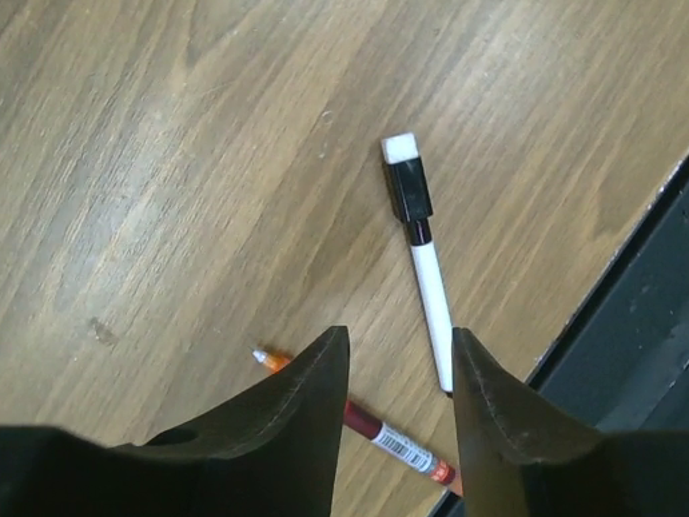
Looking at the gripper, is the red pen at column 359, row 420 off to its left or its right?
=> Left.
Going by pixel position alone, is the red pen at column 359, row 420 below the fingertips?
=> Yes.
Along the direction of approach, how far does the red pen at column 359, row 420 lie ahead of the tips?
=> Roughly 1.2 cm.
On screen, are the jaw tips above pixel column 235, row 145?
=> No.
